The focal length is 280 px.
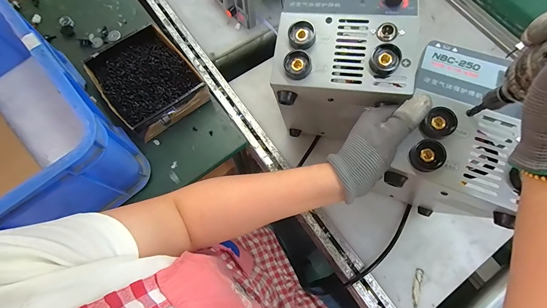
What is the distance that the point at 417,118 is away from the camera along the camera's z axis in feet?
0.90

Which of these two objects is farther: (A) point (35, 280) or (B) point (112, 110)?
(B) point (112, 110)

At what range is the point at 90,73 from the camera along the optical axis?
55.4cm

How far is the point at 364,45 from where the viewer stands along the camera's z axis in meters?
0.31

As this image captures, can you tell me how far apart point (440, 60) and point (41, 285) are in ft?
1.35

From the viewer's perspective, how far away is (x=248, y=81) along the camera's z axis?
24.97 inches

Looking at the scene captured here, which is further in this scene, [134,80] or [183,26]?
[183,26]

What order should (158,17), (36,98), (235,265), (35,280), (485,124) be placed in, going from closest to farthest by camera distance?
(35,280) → (485,124) → (235,265) → (36,98) → (158,17)

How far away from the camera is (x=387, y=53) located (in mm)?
298

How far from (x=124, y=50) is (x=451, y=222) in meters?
0.75

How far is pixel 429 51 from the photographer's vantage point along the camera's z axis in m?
0.32

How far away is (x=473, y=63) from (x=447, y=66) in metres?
0.03

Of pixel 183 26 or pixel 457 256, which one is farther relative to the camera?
pixel 183 26

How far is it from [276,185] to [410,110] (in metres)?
0.16

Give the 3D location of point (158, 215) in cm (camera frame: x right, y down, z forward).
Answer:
(-12.8, 6.8, 31.1)

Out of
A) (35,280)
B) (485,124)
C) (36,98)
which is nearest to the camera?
(35,280)

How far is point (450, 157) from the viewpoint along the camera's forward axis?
28.1 centimetres

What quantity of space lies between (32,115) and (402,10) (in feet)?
2.23

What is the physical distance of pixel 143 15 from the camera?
67.8 centimetres

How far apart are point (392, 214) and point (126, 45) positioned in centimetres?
64.0

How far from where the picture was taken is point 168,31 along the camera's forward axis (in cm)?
66.2

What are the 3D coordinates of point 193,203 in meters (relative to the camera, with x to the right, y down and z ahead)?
(-0.095, 0.059, 0.329)

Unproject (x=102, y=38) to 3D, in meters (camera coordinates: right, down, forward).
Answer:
(-0.396, -0.267, 0.645)
